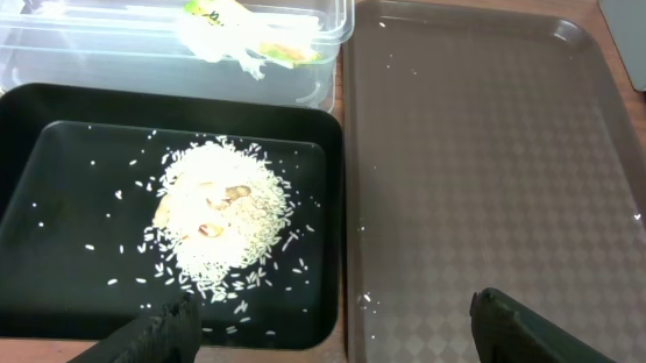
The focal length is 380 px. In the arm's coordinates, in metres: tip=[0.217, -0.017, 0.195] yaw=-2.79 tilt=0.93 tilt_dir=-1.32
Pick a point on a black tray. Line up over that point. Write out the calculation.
Black tray: pixel (36, 292)
Going straight down, the gripper lands at: (295, 345)
Gap right in the picture ≈ -0.188 m
Gap up in the picture ≈ 0.031 m
Picture right, in the arm's axes = (cos(yaw), sin(yaw)) = (cos(-2.79), sin(-2.79)) = (-0.939, -0.344)
Picture up, in the arm's axes = (-sin(yaw), cos(yaw)) = (0.344, -0.939)
Move = gap right × picture right + gap up × picture up = -0.188 × (-0.939, -0.344) + 0.031 × (0.344, -0.939) = (0.187, 0.036) m
New position = tip + move = (0.217, -0.017) + (0.187, 0.036) = (0.404, 0.019) m
Length of the move = √(0.187² + 0.036²) = 0.190 m
Lined up before moving (within 0.02 m)? 0.190 ≥ 0.02, so no
